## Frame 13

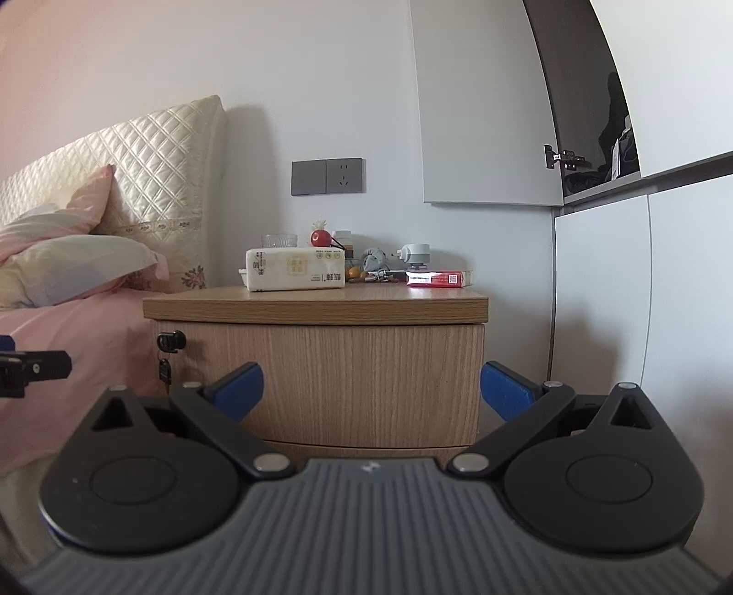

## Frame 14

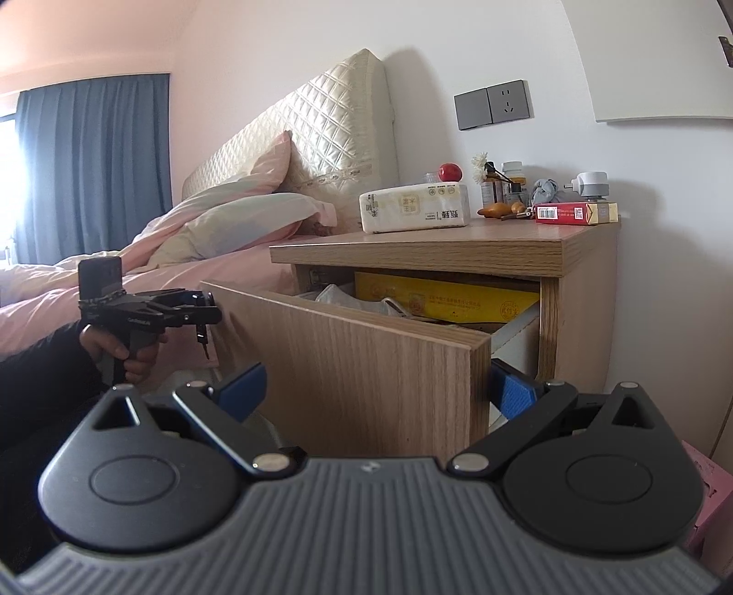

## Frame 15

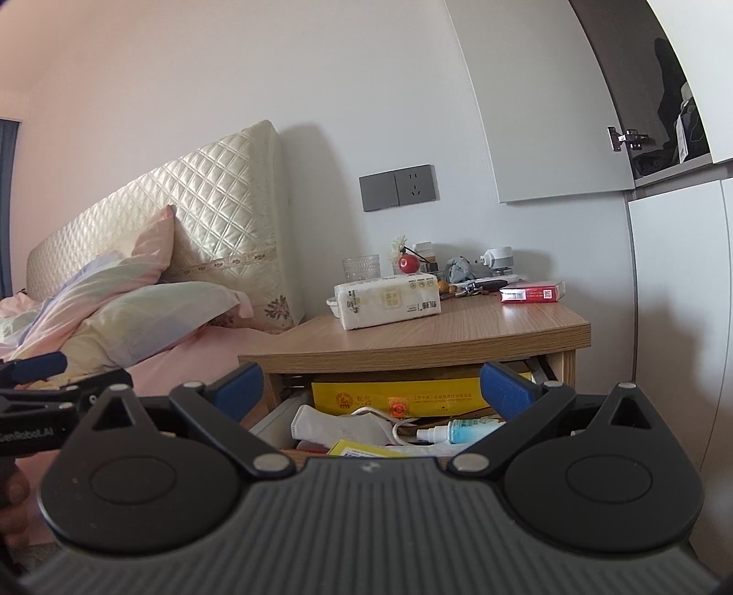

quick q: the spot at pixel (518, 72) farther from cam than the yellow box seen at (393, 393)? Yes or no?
Yes
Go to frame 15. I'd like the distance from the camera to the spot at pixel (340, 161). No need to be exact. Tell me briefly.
I'd say 809 millimeters.
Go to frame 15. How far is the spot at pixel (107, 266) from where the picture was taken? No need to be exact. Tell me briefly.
Approximately 626 millimeters.
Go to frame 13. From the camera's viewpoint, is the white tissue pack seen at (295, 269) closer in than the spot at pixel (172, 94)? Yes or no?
Yes
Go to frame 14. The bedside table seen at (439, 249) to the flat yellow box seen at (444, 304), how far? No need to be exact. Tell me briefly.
Approximately 103 millimeters.
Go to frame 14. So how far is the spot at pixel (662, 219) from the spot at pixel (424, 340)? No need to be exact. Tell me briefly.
Looks like 611 millimeters.
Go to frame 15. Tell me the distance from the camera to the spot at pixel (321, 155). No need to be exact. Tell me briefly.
Roughly 818 millimeters.
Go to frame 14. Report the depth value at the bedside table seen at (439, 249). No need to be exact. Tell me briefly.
Around 269 millimeters.
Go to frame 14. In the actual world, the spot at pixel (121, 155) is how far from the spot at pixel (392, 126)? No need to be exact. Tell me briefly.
About 2904 millimeters.
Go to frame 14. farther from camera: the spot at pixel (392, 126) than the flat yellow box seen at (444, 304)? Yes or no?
Yes
